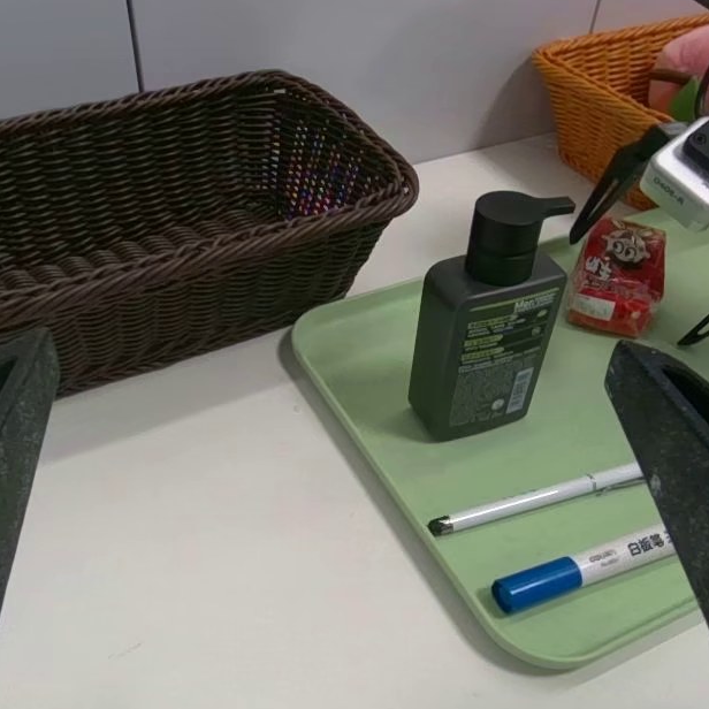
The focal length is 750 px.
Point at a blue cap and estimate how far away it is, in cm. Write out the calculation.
Position in the image: (536, 585)
Edges: (495, 599), (580, 570)
Apparent size = √((580 − 495)² + (599 − 570)²) = 90 px
Physical size ≈ 4.1 cm
Depth = focal length × physical size / apparent size = 750 × 4.1 / 90 = 34.2 cm
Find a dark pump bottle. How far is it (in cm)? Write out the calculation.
Position in the image: (490, 291)
Edges: (420, 307), (552, 325)
Apparent size = √((552 − 420)² + (325 − 307)²) = 133 px
Physical size ≈ 6.7 cm
Depth = focal length × physical size / apparent size = 750 × 6.7 / 133 = 37.8 cm
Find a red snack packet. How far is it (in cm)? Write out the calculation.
Position in the image: (614, 294)
Edges: (575, 266), (663, 288)
Apparent size = √((663 − 575)² + (288 − 266)²) = 91 px
Physical size ≈ 5.8 cm
Depth = focal length × physical size / apparent size = 750 × 5.8 / 91 = 47.8 cm
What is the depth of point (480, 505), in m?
0.382
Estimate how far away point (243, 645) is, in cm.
33.3
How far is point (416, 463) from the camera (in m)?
0.404
